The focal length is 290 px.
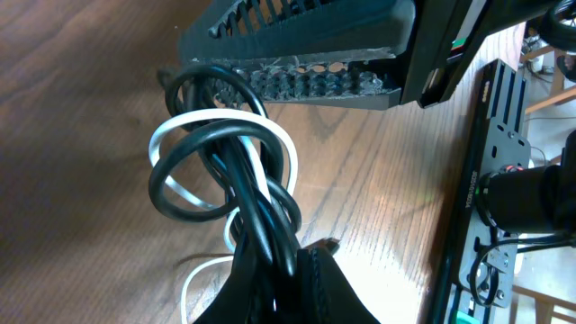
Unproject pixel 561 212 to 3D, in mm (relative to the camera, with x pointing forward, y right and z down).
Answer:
(238, 223, 41)

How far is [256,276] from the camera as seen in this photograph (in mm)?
73

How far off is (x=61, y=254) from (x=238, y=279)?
0.650ft

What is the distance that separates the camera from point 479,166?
1.058 feet

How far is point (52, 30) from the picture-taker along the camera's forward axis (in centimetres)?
23.0

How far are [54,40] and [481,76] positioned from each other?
489 mm

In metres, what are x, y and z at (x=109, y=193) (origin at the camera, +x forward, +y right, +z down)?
(0.218, -0.136, 0.024)

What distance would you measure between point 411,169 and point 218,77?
27.5 cm

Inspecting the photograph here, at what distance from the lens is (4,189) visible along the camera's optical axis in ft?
0.648

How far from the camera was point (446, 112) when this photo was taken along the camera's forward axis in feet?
1.196

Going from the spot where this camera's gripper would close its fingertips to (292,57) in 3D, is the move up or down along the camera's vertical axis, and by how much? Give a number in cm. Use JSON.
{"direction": "up", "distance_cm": 6.7}

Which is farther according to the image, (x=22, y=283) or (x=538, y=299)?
(x=538, y=299)

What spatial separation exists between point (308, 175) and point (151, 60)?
172 mm

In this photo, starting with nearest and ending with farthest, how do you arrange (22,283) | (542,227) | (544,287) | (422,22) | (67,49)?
(422,22) → (22,283) → (67,49) → (542,227) → (544,287)

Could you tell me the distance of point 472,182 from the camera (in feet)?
1.051

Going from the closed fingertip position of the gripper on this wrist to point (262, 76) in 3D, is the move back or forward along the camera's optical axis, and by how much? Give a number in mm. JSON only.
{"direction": "forward", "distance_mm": 23}

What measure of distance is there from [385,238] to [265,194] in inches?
9.26

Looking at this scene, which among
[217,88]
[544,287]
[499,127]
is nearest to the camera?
[217,88]

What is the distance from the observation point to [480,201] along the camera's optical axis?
30.3 centimetres

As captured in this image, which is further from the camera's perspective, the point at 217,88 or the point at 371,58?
the point at 217,88

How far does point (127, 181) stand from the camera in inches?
8.83

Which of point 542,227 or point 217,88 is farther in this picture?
point 542,227

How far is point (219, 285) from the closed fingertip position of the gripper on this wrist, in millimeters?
158

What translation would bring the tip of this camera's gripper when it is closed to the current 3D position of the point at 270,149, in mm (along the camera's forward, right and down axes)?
(6, -6, -38)

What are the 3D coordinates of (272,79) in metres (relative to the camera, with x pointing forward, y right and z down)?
(0.119, -0.007, -0.034)

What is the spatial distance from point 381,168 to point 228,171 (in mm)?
247

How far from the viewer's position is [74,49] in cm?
23.3
